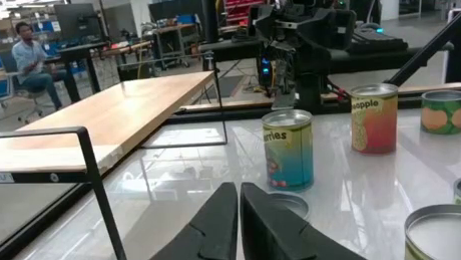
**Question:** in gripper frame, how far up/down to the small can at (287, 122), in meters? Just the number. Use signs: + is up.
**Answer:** -0.067

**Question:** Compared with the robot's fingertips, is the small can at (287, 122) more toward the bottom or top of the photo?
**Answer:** top

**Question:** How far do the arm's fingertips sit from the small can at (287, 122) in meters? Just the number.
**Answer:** 0.323

